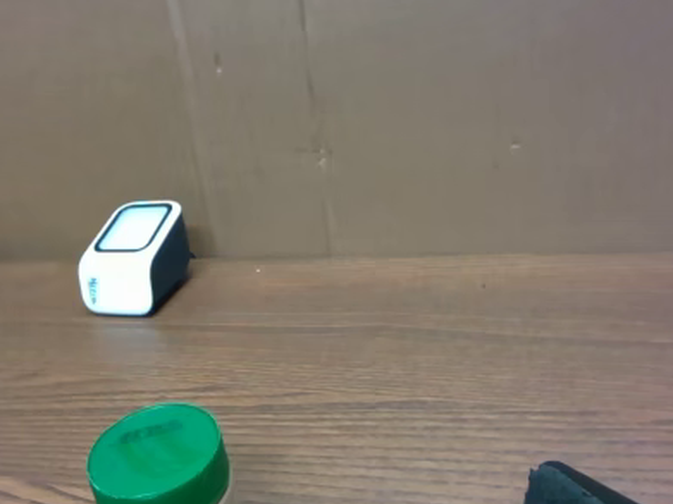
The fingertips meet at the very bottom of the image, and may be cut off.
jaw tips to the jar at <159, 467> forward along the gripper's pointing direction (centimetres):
12.5
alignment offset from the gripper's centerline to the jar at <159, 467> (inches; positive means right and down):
[-1.8, 4.4]
